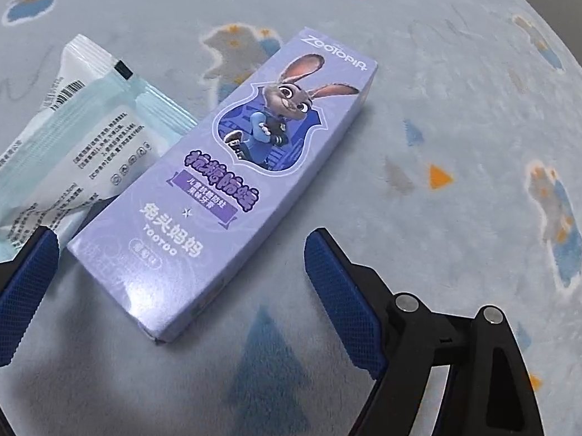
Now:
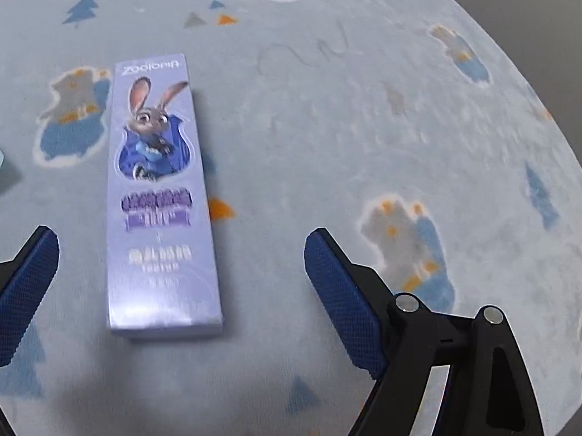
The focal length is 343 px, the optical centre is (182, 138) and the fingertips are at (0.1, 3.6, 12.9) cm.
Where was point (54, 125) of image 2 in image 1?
[229, 87]
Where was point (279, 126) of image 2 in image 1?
[453, 97]
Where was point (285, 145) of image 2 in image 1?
[463, 115]
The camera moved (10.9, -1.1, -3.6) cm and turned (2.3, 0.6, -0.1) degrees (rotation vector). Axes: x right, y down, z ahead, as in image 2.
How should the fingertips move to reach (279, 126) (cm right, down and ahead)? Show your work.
Same point in image 1: (453, 97)
Lens distortion: too large to triangulate
Depth by eye ≈ 20.2 cm
Right of the camera = (x − centre x) × depth ÷ focal length = (279 − 182) × 20.2 ÷ 343 = 5.7 cm
Down from the camera = (y − centre y) × depth ÷ focal length = (126 − 138) × 20.2 ÷ 343 = -0.7 cm
From the fingertips = (right, down, depth) − fingertips = (5.7, -0.7, 20.2) − (0.1, 3.6, 12.9) = (5.6, -4.3, 7.3) cm
Between the fingers? no
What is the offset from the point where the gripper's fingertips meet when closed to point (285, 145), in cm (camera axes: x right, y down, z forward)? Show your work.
Same point in image 1: (463, 115)
Lens distortion: too large to triangulate
Depth by eye ≈ 19.3 cm
Right of the camera ≈ 6.0 cm
Down from the camera ≈ 0.4 cm
From the fingertips = (right, down, depth) − fingertips = (6.0, 0.4, 19.3) − (0.1, 3.6, 12.9) = (5.9, -3.2, 6.4) cm
Between the fingers? no
